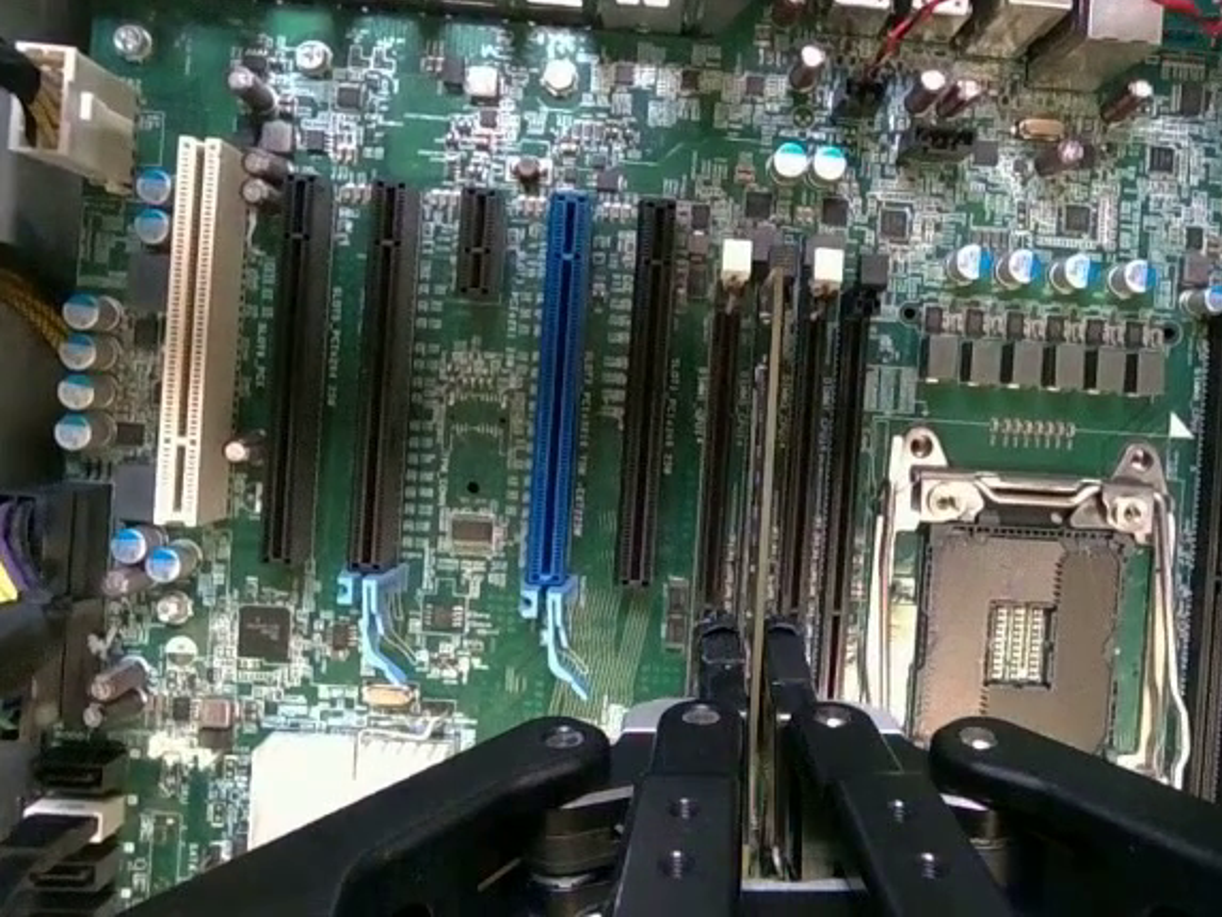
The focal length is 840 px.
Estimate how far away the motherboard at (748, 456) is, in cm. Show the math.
Physical size ~ 26.7 cm
Opposite edges: (73, 448), (1201, 462)
Apparent size = sqrt((1201 - 73)**2 + (462 - 448)**2) = 1128 px
Distance = focal length * physical size / apparent size = 840 * 26.7 / 1128 = 19.9 cm
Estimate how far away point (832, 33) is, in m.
0.202
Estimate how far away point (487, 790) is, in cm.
9.1
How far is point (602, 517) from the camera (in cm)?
20.1
